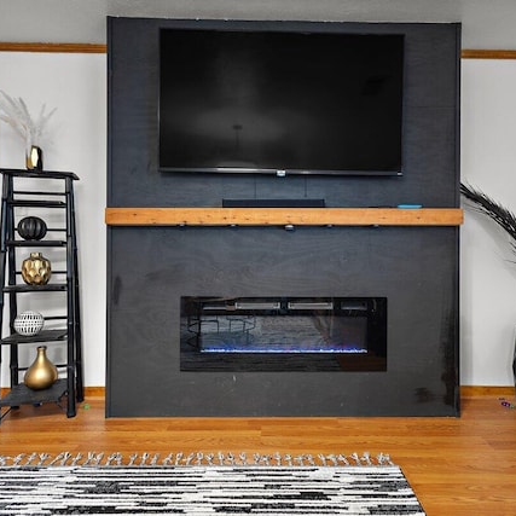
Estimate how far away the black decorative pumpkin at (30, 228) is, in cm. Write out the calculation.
Endpoints: (16, 228), (47, 228)
True size ≈ 18.3 cm
Size in pixels = 47 − 16 = 31 px
Focal length ≈ 530 px
Depth = focal length × true size ÷ size in pixels = 530 × 18.3 ÷ 31 = 312.9 cm
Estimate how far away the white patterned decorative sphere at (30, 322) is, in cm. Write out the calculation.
Endpoints: (13, 323), (44, 323)
True size ≈ 17.8 cm
Size in pixels = 44 − 13 = 31 px
Depth = focal length × true size ÷ size in pixels = 530 × 17.8 ÷ 31 = 304.3 cm
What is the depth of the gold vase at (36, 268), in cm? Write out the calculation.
Endpoints: (36, 252), (36, 285)
True size ≈ 19.4 cm
Size in pixels = 285 − 252 = 33 px
Depth = focal length × true size ÷ size in pixels = 530 × 19.4 ÷ 33 = 311.6 cm
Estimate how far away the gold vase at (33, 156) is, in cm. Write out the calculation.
Endpoints: (34, 145), (34, 170)
True size ≈ 14.9 cm
Size in pixels = 170 − 145 = 25 px
Depth = focal length × true size ÷ size in pixels = 530 × 14.9 ÷ 25 = 315.9 cm
